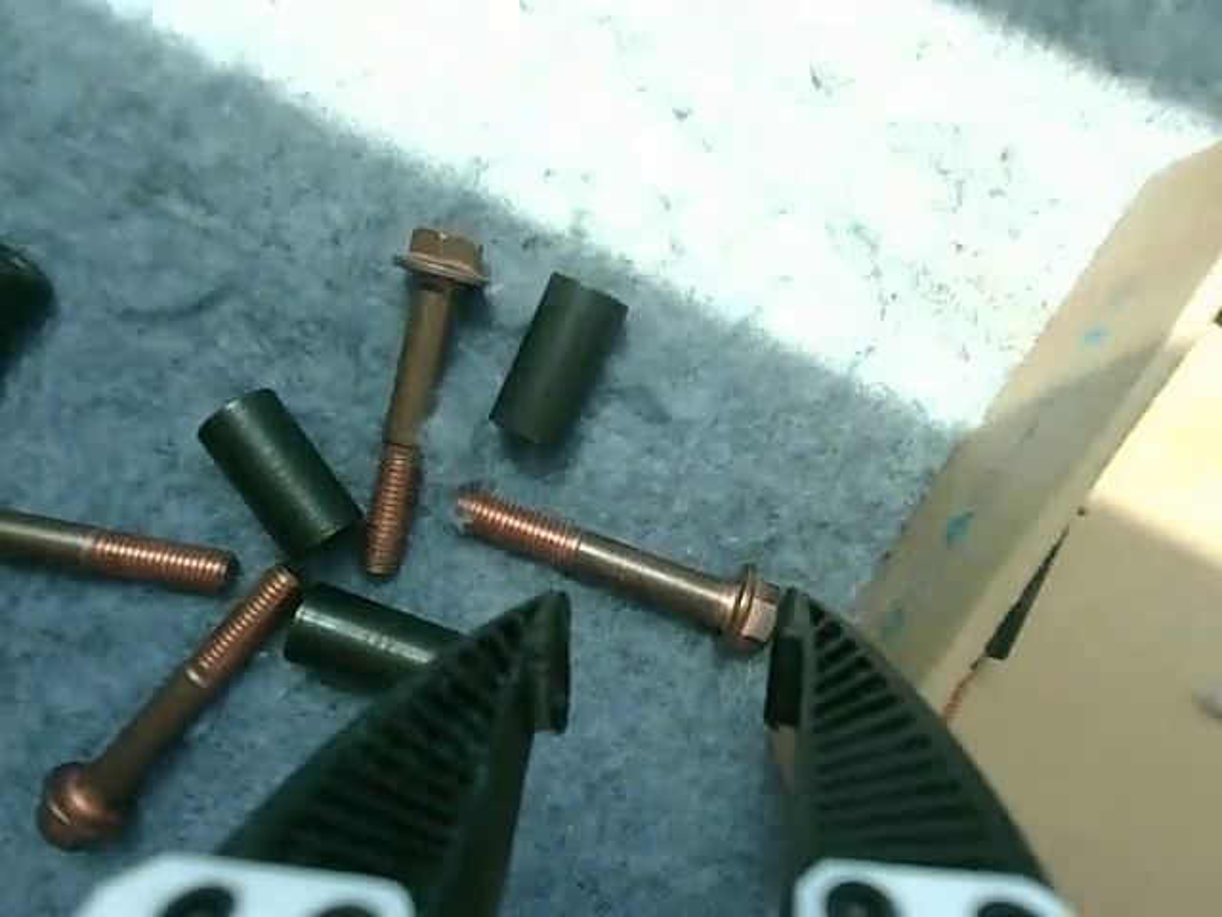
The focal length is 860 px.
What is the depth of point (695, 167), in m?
0.190
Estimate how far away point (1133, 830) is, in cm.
20.0
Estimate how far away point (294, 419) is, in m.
0.187
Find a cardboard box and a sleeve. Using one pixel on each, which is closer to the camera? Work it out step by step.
Cardboard box: at (1070, 480), depth ≈ 14.4 cm
Sleeve: at (558, 356), depth ≈ 17.7 cm
Comparison: 14.4 < 17.7
Closer to the camera: cardboard box
